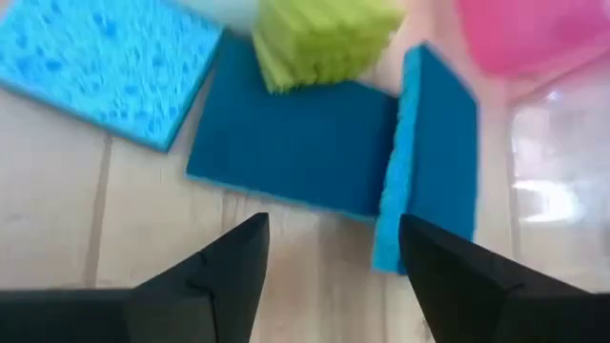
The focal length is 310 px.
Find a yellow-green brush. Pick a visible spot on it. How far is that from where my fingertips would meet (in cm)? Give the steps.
Where the fingertips would meet: pixel (334, 225), depth ≈ 10.9 cm
Yellow-green brush: pixel (324, 34), depth ≈ 12.6 cm
Forward = object depth − fingertip depth = 12.6 − 10.9 = 1.7 cm
Right of the fingertips ≈ -0.2 cm
Down from the fingertips ≈ -7.4 cm
Distance = √(forward² + right² + down²) = √(1.7² + (-0.2)² + (-7.4)²) = 7.6 cm
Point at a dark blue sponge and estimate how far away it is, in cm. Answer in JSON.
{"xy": [296, 143], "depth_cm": 14.5}
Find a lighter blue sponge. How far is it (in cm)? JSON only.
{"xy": [105, 57], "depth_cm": 12.2}
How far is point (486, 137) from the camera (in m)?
0.20
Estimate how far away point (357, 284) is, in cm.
15.6
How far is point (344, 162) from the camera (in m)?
0.15
